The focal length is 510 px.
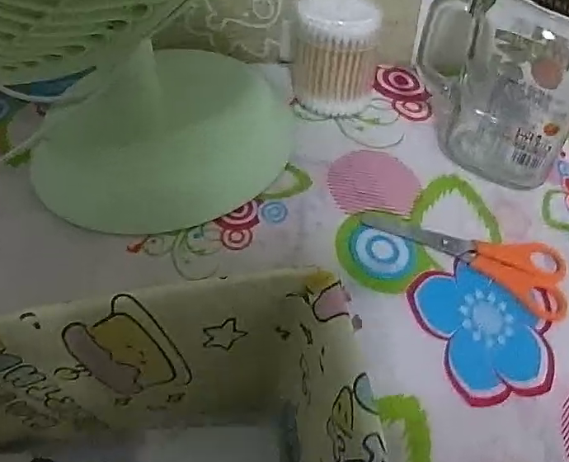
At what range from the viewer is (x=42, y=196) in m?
0.289

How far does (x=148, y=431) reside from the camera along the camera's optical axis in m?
0.165

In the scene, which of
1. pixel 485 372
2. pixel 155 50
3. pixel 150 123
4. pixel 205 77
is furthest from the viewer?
pixel 155 50

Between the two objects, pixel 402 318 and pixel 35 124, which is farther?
pixel 35 124

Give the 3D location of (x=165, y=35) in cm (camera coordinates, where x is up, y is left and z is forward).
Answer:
(15.6, 8.6, 37.2)

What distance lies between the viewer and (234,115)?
1.019 ft

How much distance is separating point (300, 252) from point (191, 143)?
0.301ft

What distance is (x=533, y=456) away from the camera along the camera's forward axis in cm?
20.2

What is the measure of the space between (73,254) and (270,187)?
0.119 metres

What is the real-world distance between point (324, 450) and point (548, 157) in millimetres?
239

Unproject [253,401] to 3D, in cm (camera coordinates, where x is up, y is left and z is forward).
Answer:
(-6.1, 1.0, 17.5)

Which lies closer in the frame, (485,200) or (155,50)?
(485,200)

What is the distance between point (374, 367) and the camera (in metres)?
0.228

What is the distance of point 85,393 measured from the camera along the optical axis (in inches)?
6.06

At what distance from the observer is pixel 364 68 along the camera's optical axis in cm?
32.4

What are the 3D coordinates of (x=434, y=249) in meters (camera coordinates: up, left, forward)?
(-0.008, -0.084, 0.275)

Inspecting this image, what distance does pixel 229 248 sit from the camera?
26.9 cm

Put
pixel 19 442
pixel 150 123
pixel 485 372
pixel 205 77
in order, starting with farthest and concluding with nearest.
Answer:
pixel 205 77 → pixel 150 123 → pixel 485 372 → pixel 19 442

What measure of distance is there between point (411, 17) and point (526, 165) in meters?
0.159

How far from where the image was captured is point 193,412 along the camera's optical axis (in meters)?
0.174

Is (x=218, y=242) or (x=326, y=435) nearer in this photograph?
(x=326, y=435)

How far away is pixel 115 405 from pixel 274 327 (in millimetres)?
64

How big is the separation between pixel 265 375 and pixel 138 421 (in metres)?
0.053
